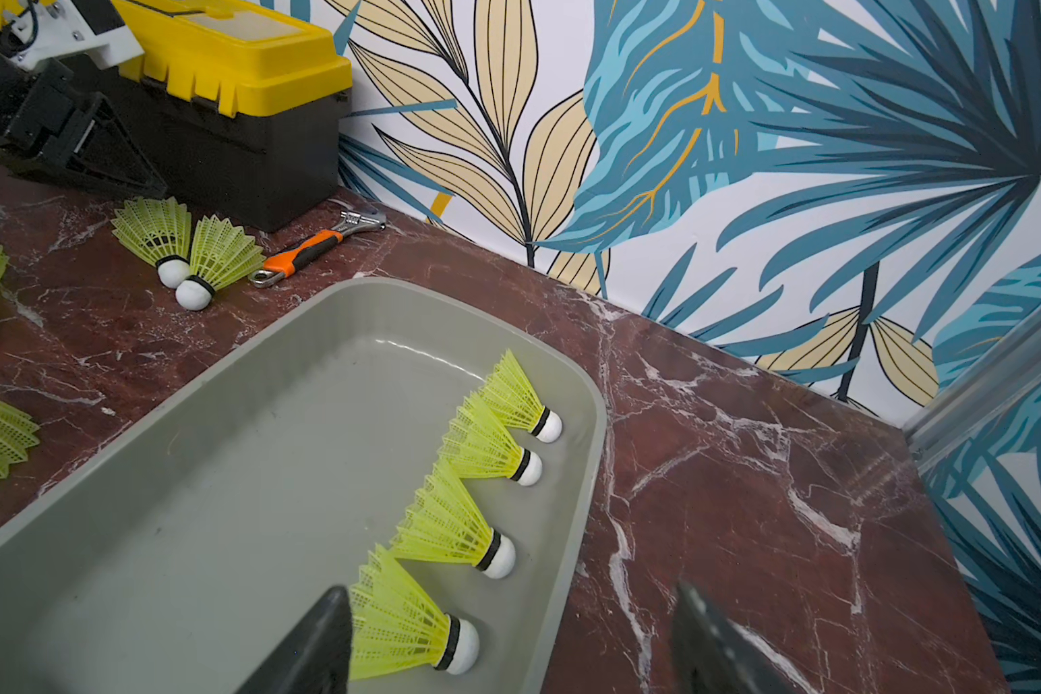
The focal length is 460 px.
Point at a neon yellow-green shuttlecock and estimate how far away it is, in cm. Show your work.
Pixel: (154, 223)
Edges: (139, 257), (186, 208)
Apparent size = sqrt((186 - 139)^2 + (257 - 208)^2) = 68 px
Real size ≈ 6.1 cm
Depth = focal length * real size / apparent size = 460 * 6.1 / 68 = 41.3 cm
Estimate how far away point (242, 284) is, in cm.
45.7
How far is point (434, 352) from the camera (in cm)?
43.5
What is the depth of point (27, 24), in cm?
34.5
